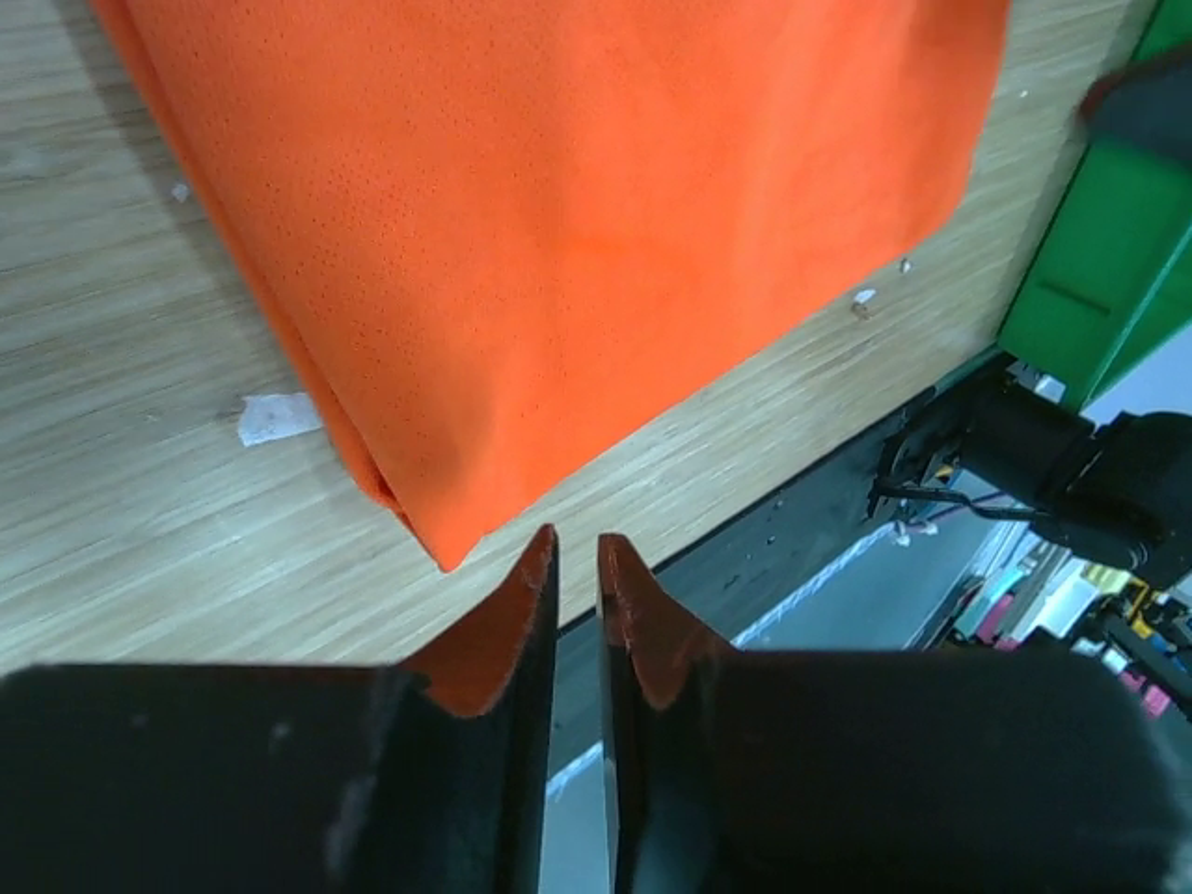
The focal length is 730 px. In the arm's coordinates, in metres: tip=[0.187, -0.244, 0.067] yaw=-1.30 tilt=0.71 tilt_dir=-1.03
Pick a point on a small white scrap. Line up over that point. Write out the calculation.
Small white scrap: at (270, 418)
Where the gripper would land: (467, 438)
Error right in the image ≈ -0.037 m
Error up in the image ≈ 0.016 m
Image right, in the arm's axes = (cos(yaw), sin(yaw)) = (cos(-1.30), sin(-1.30)) = (0.267, -0.964)
Image up, in the arm's axes = (-sin(yaw), cos(yaw)) = (0.964, 0.267)
Move = error right × image right + error up × image up = -0.037 × (0.267, -0.964) + 0.016 × (0.964, 0.267) = (0.006, 0.040) m
Goal = tip + move = (0.187, -0.244) + (0.006, 0.040) = (0.193, -0.204) m
Length of the move = √(0.006² + 0.040²) = 0.040 m
Lined up to begin with (within 0.02 m)? 0.040 ≥ 0.02, so no
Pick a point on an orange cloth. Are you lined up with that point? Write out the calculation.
Orange cloth: at (514, 222)
Where the gripper would land: (467, 438)
Error right in the image ≈ 0.018 m
Error up in the image ≈ 0.049 m
Image right, in the arm's axes = (cos(yaw), sin(yaw)) = (cos(-1.30), sin(-1.30)) = (0.267, -0.964)
Image up, in the arm's axes = (-sin(yaw), cos(yaw)) = (0.964, 0.267)
Move = error right × image right + error up × image up = 0.018 × (0.267, -0.964) + 0.049 × (0.964, 0.267) = (0.052, -0.004) m
Goal = tip + move = (0.187, -0.244) + (0.052, -0.004) = (0.239, -0.248) m
Length of the move = √(0.052² + (-0.004)²) = 0.052 m
Lined up (within 0.02 m)? 0.052 ≥ 0.02, so no
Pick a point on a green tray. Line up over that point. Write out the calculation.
Green tray: at (1103, 297)
Where the gripper would land: (467, 438)
Error right in the image ≈ 0.362 m
Error up in the image ≈ -0.072 m (measured in the arm's xy plane; from this camera angle, the point appears above the landing spot)
Image right, in the arm's axes = (cos(yaw), sin(yaw)) = (cos(-1.30), sin(-1.30)) = (0.267, -0.964)
Image up, in the arm's axes = (-sin(yaw), cos(yaw)) = (0.964, 0.267)
Move = error right × image right + error up × image up = 0.362 × (0.267, -0.964) + (-0.072) × (0.964, 0.267) = (0.027, -0.368) m
Goal = tip + move = (0.187, -0.244) + (0.027, -0.368) = (0.214, -0.612) m
Length of the move = √(0.027² + (-0.368)²) = 0.369 m
Lined up to begin with (within 0.02 m)? 0.369 ≥ 0.02, so no
